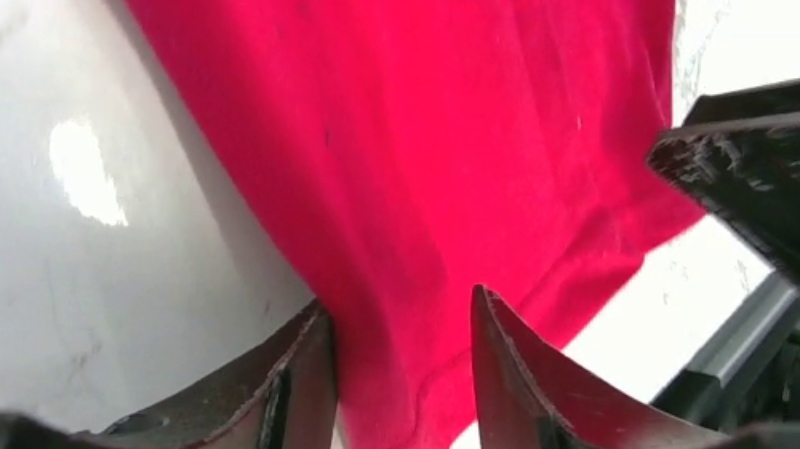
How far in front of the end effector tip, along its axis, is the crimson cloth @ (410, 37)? Close to 5.8 centimeters.
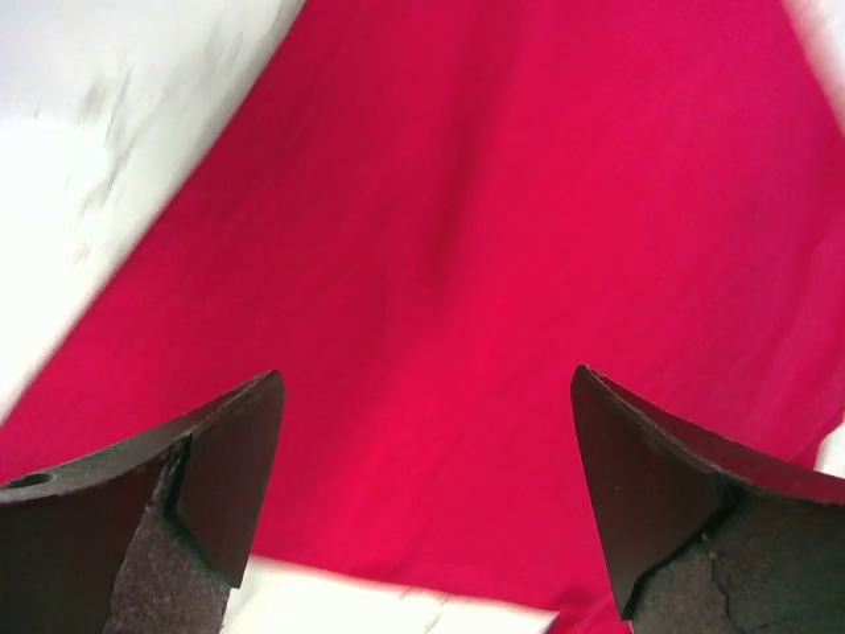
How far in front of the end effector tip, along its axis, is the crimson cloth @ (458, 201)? Close to 12.8 centimeters.
